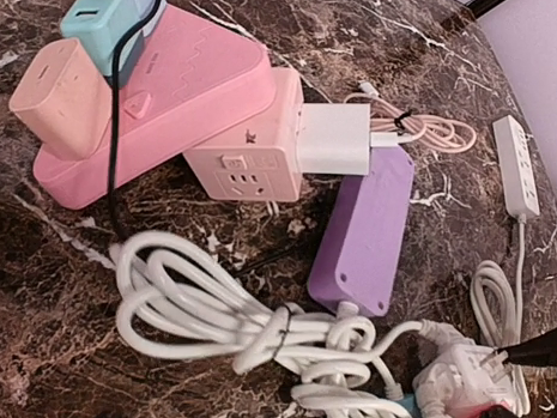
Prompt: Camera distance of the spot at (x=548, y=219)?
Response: About 22.9 in.

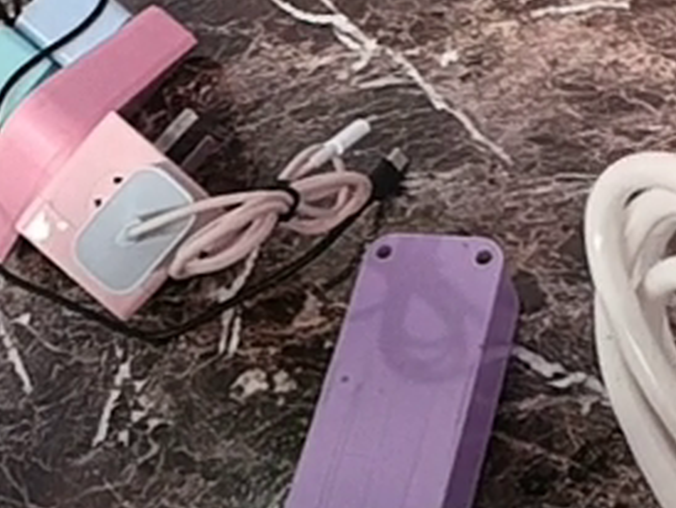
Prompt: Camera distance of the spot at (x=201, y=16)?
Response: About 17.4 in.

